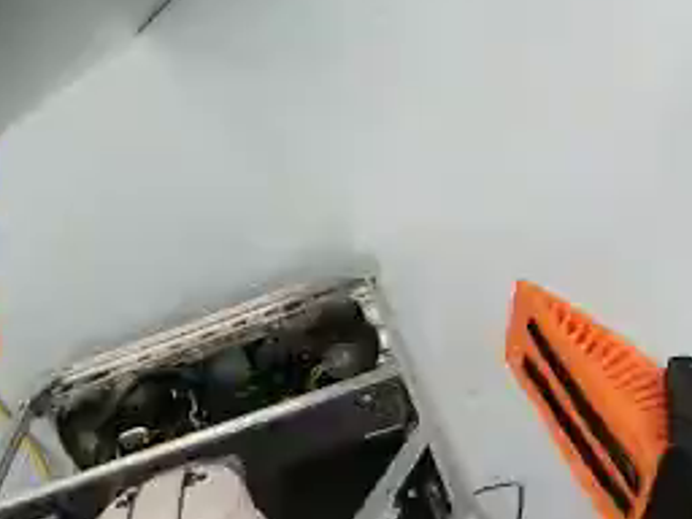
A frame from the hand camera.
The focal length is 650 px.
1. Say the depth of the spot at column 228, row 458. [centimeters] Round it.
Looks like 72 centimeters.
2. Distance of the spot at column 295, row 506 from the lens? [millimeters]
Looks like 685 millimeters.
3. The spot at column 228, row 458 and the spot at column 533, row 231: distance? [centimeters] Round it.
Around 57 centimeters, point to point.
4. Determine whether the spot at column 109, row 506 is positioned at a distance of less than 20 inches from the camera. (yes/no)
No.
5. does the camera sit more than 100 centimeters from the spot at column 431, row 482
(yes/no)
No.
